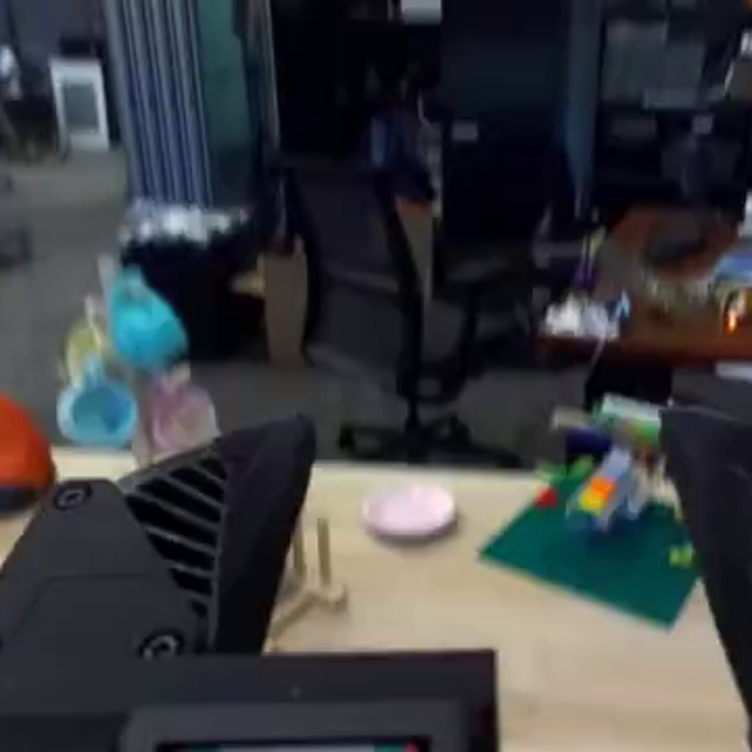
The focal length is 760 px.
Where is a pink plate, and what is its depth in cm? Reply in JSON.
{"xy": [412, 512], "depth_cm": 65.7}
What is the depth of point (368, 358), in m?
2.143
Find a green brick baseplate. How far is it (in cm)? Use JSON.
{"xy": [611, 548], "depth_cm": 62.1}
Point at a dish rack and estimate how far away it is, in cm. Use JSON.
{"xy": [318, 573], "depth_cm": 58.6}
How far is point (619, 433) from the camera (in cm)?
60.6
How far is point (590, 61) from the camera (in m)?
3.507
